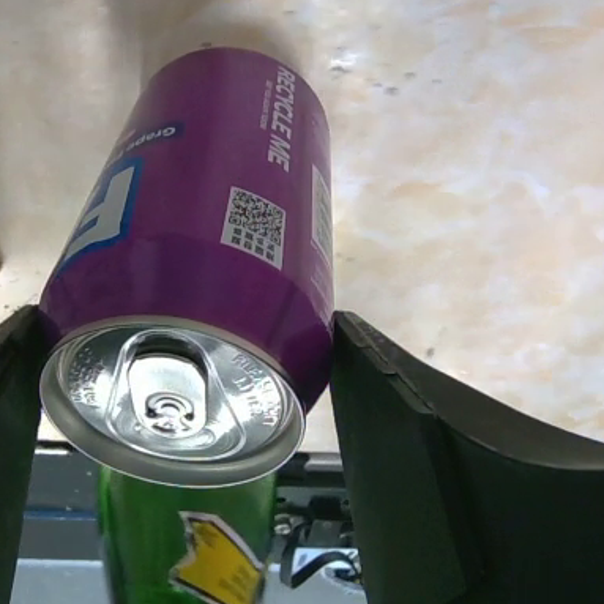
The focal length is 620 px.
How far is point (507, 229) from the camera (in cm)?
25.2
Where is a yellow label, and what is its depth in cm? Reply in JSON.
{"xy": [219, 570], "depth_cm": 18.5}
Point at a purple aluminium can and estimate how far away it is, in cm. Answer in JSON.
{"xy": [188, 300], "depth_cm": 11.3}
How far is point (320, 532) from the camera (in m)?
0.38
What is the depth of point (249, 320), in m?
0.12
